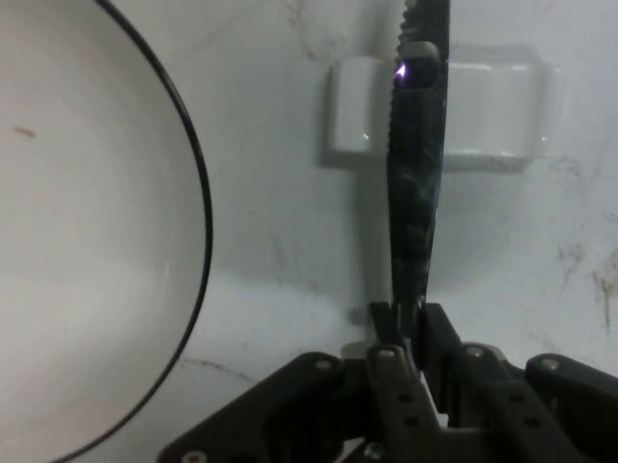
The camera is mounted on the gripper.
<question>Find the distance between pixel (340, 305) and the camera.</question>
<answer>225 mm.</answer>
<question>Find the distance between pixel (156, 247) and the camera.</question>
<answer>216 mm.</answer>
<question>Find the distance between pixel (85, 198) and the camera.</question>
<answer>214 mm.</answer>
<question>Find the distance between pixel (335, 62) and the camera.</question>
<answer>209 mm.</answer>
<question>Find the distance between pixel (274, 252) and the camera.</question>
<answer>222 mm.</answer>
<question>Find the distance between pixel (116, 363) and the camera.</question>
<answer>220 mm.</answer>
